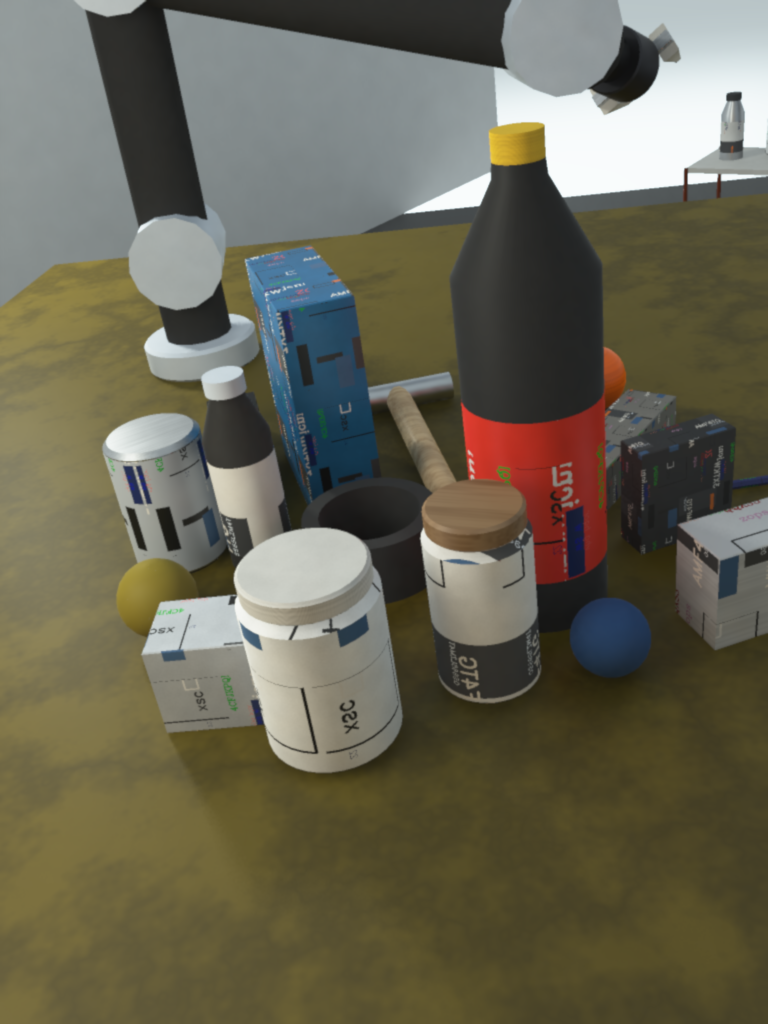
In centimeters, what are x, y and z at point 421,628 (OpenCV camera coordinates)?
(2.6, 8.0, 67.2)

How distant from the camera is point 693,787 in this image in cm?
52.4

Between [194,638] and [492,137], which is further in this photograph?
[194,638]

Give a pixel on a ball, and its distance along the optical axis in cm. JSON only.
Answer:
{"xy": [152, 590], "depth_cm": 66.7}

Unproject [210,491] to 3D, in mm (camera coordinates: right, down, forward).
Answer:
(-134, -16, 757)

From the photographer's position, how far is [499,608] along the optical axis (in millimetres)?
556

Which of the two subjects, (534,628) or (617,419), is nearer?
(534,628)

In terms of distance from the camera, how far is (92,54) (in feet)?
11.59

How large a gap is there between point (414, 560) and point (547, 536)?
11.7cm

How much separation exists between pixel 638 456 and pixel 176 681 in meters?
0.34

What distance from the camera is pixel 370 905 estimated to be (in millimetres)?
487

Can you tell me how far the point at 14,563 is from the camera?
81.8 centimetres

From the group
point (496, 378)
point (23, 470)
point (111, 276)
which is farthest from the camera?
point (111, 276)

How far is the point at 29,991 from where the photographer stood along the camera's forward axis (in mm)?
471

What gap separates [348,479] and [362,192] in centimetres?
434.3

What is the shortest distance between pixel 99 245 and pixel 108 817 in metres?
3.52

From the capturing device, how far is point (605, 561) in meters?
0.65

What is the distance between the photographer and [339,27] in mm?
903
